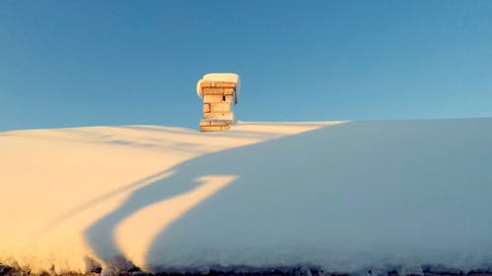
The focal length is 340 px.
Q: Depth-wise, point x=248, y=236 or point x=229, y=88: which comes first?
1: point x=248, y=236 2: point x=229, y=88
A: 1
Q: closest to cam between point x=461, y=208 and the chimney cap of snow?
1: the chimney cap of snow 2: point x=461, y=208
A: 2
Q: Let me know the depth of the chimney seen at x=217, y=100.
1: 4.73 m 2: 2.38 m
A: 1
